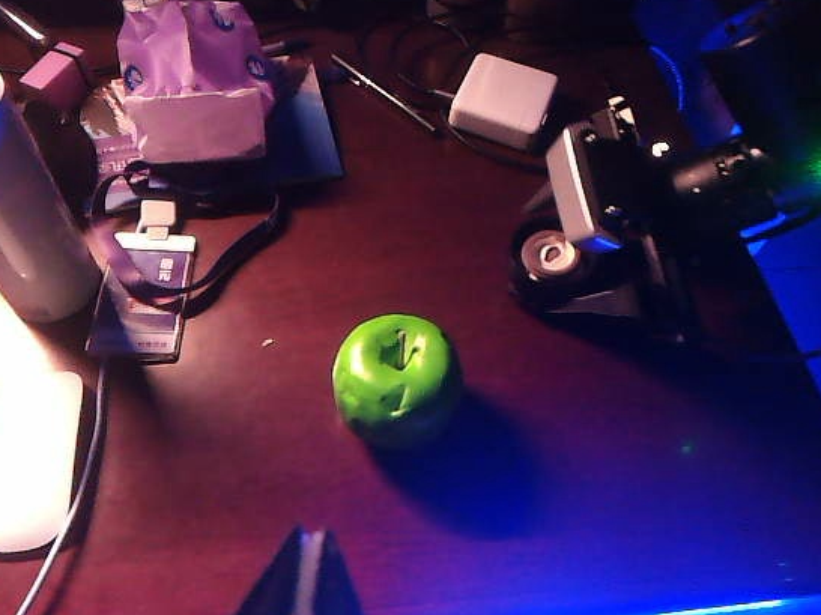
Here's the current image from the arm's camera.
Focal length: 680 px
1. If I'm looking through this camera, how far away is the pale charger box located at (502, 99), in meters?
0.594
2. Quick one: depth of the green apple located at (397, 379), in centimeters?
39.5
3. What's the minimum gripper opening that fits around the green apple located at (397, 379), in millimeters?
77
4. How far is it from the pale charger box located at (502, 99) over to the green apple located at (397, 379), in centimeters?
30.6
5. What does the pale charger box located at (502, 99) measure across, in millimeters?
79
